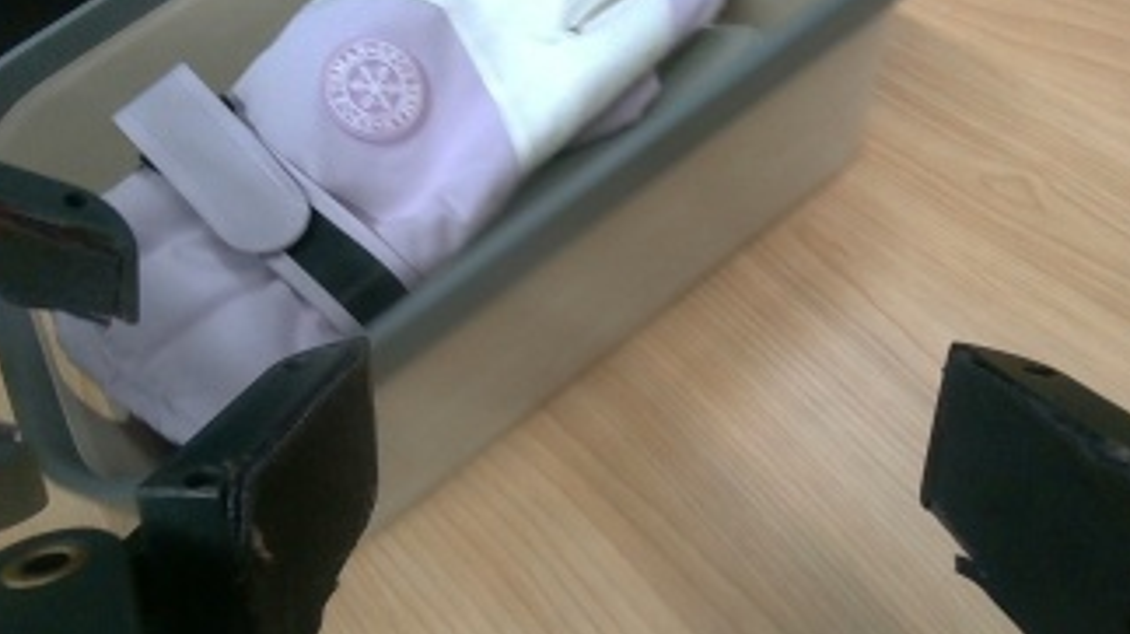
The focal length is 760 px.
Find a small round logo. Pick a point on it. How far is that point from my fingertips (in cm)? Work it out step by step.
Where the fingertips would meet: pixel (636, 397), depth ≈ 11.2 cm
Small round logo: pixel (372, 75), depth ≈ 22.0 cm
Ahead = object depth − fingertip depth = 22.0 − 11.2 = 10.8 cm
Right of the fingertips ≈ -6.8 cm
Down from the fingertips ≈ -8.7 cm
Distance = √(ahead² + right² + down²) = √(10.8² + (-6.8)² + (-8.7)²) = 15.4 cm
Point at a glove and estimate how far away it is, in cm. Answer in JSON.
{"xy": [481, 43], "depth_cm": 22.9}
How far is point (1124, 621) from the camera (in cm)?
6.8
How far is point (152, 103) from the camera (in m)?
0.217
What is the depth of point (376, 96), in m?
0.221
